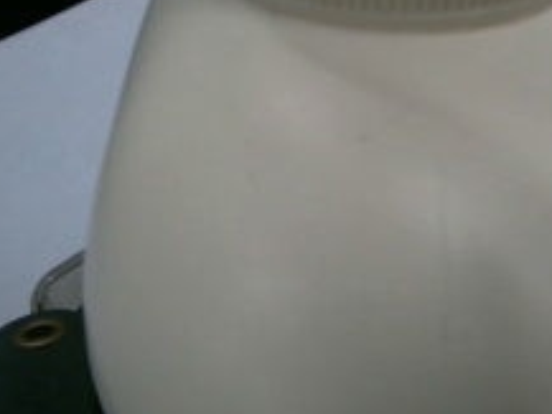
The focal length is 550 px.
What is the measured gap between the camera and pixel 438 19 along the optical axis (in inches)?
2.41

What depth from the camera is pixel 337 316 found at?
0.055m

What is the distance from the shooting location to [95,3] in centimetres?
40.0

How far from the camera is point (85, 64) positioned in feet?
1.171

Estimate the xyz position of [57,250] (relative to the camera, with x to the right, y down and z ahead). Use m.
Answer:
(-0.101, 0.020, 0.265)

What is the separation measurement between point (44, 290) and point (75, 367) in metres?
0.088

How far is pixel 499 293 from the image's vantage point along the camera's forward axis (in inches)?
2.11

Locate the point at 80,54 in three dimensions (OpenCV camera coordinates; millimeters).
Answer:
(-126, -99, 364)

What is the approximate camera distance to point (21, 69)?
358 mm

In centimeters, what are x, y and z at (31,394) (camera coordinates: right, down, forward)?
(-3.0, 2.4, 7.2)

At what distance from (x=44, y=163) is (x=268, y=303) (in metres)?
0.276

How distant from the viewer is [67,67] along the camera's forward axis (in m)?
0.356

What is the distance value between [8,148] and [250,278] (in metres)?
0.294

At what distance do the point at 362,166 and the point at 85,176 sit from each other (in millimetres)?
261

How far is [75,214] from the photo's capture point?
27.8 cm

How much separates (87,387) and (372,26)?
57 mm

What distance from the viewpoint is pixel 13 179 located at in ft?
0.975

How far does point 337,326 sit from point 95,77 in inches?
12.92
